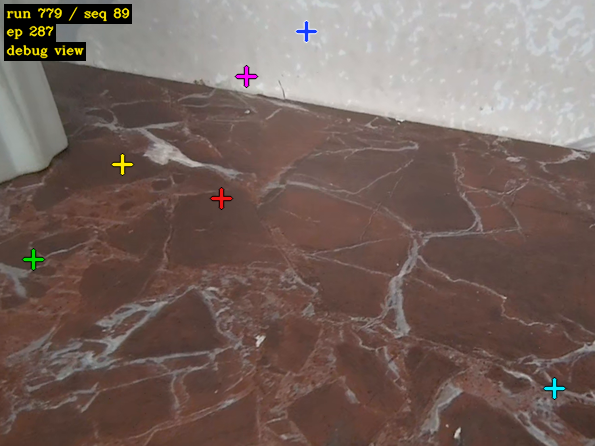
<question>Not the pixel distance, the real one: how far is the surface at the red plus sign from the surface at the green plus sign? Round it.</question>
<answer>The estimated distance from the surface at the green plus sign to the surface at the red plus sign is 10 cm.</answer>
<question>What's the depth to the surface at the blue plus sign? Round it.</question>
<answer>The surface at the blue plus sign sits 43 cm from the camera.</answer>
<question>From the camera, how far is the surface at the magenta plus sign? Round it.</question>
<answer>The picture puts the surface at the magenta plus sign at a depth of 46 cm.</answer>
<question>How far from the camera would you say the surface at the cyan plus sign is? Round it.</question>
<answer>The surface at the cyan plus sign sits 20 cm from the camera.</answer>
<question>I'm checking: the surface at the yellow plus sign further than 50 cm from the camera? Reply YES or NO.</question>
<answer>NO</answer>
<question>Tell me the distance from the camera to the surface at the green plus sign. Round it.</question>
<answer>The range from the camera to the surface at the green plus sign is 27 cm.</answer>
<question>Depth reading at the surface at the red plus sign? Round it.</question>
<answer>The surface at the red plus sign sits 31 cm from the camera.</answer>
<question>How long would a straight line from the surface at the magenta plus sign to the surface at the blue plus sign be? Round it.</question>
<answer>Between the surface at the magenta plus sign and the surface at the blue plus sign, the distance is 7 cm.</answer>
